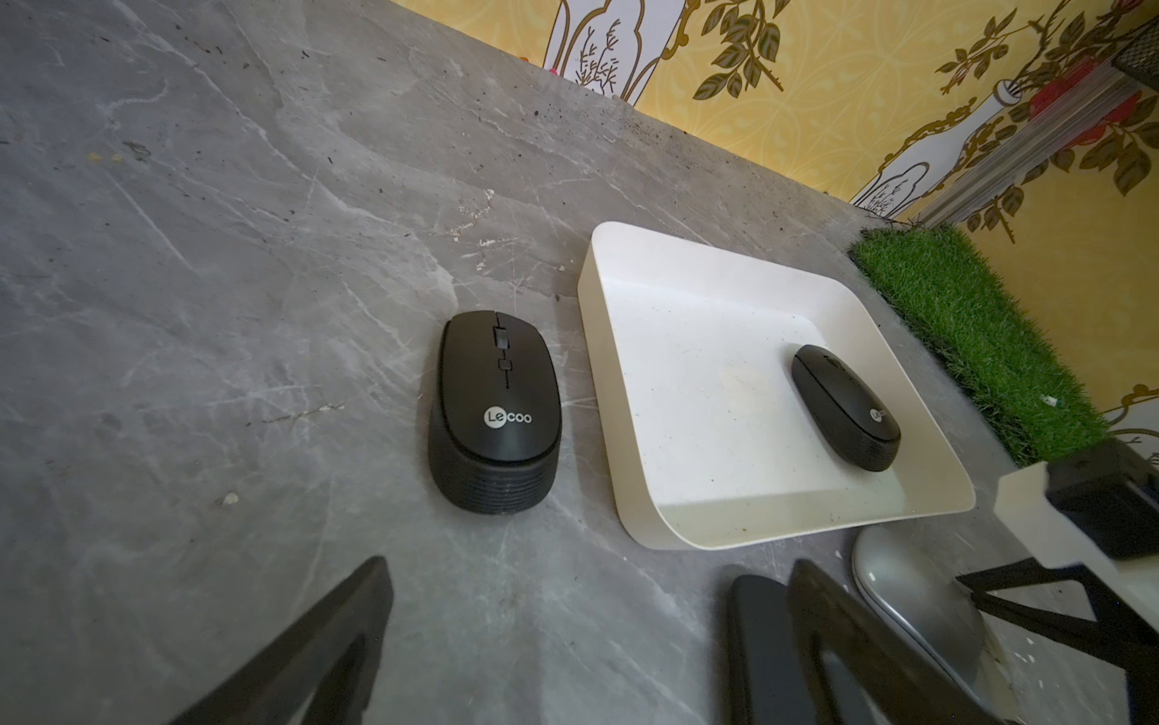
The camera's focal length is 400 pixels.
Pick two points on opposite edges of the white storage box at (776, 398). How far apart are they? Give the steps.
Real size: about 18.9 cm
Edges: (755, 259), (798, 535)
Size in pixels = sqrt((798 - 755)^2 + (535 - 259)^2) = 279 px
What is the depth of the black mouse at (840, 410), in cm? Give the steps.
Real size: about 4.6 cm
Edges: (819, 427), (869, 388)
Size in pixels = sqrt((869 - 819)^2 + (427 - 388)^2) = 63 px
Distance from the camera = focal length * real size / size in pixels = 400 * 4.6 / 63 = 29.2 cm
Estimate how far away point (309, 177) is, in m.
0.234
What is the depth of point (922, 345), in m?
0.473
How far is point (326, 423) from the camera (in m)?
0.172
